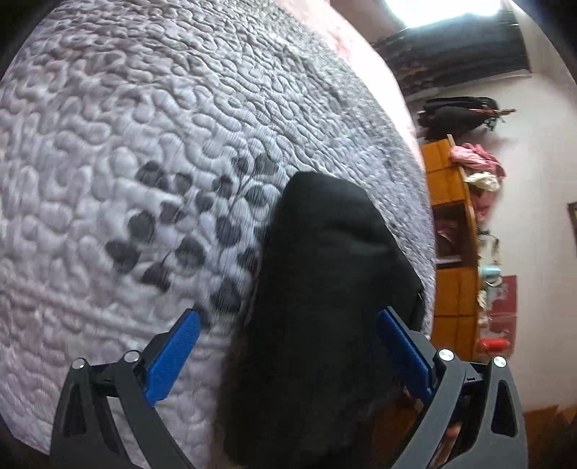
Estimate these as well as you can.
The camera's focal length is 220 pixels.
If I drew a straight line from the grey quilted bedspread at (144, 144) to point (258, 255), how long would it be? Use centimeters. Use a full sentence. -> The straight-line distance between the grey quilted bedspread at (144, 144) and point (258, 255) is 13.2 centimeters.
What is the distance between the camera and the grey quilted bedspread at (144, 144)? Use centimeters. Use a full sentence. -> The picture puts the grey quilted bedspread at (144, 144) at a depth of 12.9 centimeters.
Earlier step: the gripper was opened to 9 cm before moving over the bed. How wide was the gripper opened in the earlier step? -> 9 cm
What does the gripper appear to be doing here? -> It seems to be handling a piece of dark clothing on a bed, perhaps to fold it or pick it up.
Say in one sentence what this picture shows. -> A two-fingered gripper is held over a dark, folded piece of fabric lying on a grey quilted bedspread in a room.
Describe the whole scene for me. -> A grey quilted bedspread with a patch of dark spots fills much of the view, and a dark piece of fabric lies on it in front of two black gripper fingers with blue parts. To the right is wooden furniture with open shelves and assorted items on it, next to a pale wall. A bright light shines in at the top.
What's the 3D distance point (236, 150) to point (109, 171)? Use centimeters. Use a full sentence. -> The distance of point (236, 150) from point (109, 171) is about 11.2 centimeters.
